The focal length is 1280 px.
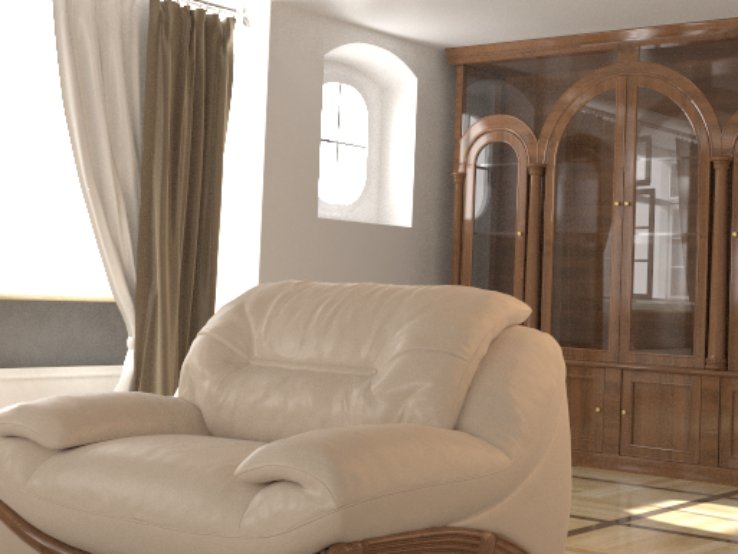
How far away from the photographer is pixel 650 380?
647 centimetres

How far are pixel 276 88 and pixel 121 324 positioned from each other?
1.53 metres

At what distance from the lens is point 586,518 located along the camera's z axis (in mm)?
5107

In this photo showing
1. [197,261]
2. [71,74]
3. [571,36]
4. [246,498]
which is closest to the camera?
[246,498]

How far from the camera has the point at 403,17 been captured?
21.6ft

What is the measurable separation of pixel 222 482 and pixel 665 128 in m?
4.26

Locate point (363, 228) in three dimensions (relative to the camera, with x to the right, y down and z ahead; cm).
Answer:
(-3, -27, 692)

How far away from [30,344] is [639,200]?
10.4ft

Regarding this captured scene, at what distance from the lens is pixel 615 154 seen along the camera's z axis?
21.9 feet

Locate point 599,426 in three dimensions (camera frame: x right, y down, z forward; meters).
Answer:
(1.20, 0.78, 6.65)

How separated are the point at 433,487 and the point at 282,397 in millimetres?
693

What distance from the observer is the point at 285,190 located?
6.45 meters

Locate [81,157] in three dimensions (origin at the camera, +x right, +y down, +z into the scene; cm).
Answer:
(-127, -53, 569)

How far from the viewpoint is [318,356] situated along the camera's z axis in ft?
11.4

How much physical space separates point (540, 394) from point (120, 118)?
3193mm

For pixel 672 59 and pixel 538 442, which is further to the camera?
pixel 672 59

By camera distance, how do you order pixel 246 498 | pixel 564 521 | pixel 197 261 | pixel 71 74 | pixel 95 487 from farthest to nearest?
pixel 197 261, pixel 71 74, pixel 564 521, pixel 95 487, pixel 246 498

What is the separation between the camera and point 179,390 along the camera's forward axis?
375 cm

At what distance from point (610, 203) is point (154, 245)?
2408 mm

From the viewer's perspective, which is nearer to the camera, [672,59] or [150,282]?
[150,282]

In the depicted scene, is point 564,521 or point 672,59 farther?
point 672,59

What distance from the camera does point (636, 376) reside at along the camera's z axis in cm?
653

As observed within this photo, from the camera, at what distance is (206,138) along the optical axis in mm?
6188
